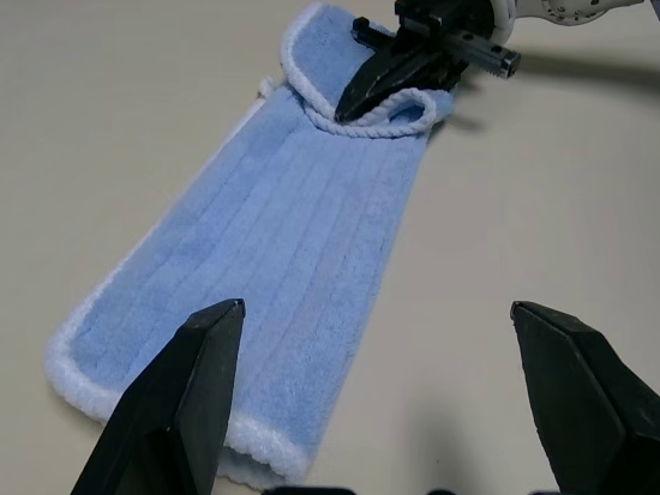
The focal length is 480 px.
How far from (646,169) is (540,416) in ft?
0.767

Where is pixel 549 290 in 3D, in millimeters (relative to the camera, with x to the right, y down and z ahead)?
(97, 19, 208)

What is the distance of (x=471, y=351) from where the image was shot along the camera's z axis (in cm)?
18.7

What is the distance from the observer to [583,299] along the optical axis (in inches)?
8.06

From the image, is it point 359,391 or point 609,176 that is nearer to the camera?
point 359,391

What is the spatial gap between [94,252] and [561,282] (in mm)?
218

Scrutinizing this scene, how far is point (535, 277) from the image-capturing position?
0.214 m

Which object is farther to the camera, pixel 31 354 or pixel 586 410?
pixel 31 354

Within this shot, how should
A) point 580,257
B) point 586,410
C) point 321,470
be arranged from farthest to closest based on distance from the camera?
point 580,257
point 321,470
point 586,410

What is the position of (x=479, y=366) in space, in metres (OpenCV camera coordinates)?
(0.058, 0.046, 0.182)

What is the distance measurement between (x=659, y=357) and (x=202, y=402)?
0.182m

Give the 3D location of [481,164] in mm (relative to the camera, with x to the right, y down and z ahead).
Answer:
(88, -48, 274)

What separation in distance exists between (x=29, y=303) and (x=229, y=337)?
0.476ft

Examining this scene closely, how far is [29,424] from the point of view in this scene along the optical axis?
6.58 inches

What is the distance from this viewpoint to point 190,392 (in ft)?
0.270

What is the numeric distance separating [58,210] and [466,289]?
211mm

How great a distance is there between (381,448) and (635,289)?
138mm

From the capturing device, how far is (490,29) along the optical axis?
0.943 ft

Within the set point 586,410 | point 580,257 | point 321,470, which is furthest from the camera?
point 580,257

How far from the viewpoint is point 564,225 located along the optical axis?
0.779ft

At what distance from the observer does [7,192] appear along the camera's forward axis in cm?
26.1

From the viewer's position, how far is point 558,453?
3.57 inches
